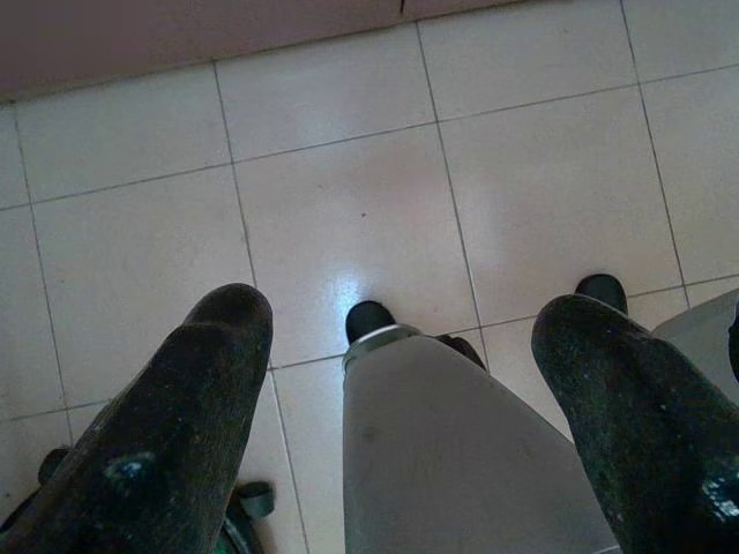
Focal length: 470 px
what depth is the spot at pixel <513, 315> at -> Roughly 63.7 centimeters.
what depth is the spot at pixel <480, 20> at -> Roughly 63.7 centimeters.
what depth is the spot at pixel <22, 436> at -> Roughly 63.6 centimeters.
